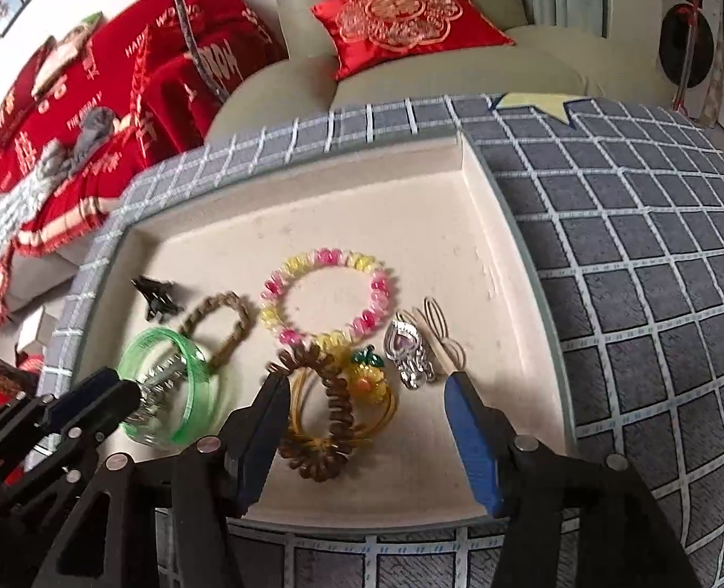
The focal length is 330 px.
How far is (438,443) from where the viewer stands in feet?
0.43

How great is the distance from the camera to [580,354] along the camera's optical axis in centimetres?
13.4

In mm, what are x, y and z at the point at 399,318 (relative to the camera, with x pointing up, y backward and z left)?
(-12, -162, -18)

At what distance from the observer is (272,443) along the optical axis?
92mm

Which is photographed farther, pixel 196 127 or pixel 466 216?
pixel 196 127

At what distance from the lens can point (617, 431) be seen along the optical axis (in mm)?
109

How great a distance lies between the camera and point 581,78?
0.41 meters

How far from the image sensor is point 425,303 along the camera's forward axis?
165mm

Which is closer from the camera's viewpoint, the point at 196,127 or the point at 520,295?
the point at 520,295

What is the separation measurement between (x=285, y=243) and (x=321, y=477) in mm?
145

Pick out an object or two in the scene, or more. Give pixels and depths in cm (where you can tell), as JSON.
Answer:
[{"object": "braided rope ring", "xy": [225, 305]}, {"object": "brown spiral hair tie", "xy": [336, 402]}, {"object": "green bangle", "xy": [197, 375]}, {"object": "yellow flower tie", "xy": [366, 386]}, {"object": "silver pendant", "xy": [408, 354], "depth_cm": 14.9}, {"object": "cream tray", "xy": [482, 187], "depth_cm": 17.2}]

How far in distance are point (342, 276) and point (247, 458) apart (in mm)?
124

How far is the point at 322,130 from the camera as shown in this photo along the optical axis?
293 mm

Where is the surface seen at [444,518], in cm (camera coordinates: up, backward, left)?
(-7.3, -8.7, -2.7)

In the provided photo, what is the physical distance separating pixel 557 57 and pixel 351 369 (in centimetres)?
72.9

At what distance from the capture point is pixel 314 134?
0.29 m

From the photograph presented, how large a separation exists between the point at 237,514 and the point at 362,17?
0.87 meters

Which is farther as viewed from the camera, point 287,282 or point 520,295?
point 287,282
